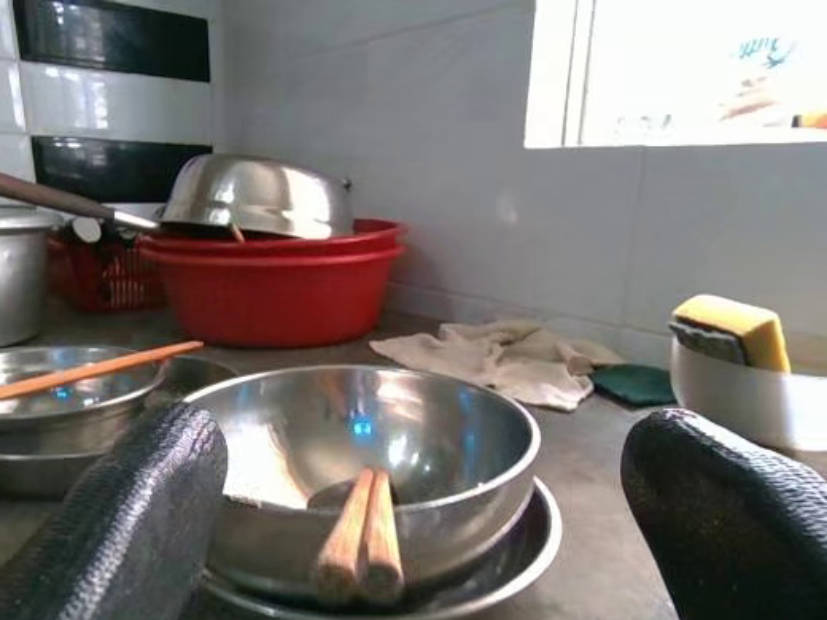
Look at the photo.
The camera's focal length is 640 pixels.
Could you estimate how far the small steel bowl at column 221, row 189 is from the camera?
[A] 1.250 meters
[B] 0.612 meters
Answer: [B] 0.612 meters
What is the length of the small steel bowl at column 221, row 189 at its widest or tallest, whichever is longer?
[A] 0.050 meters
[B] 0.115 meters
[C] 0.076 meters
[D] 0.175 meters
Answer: [D] 0.175 meters
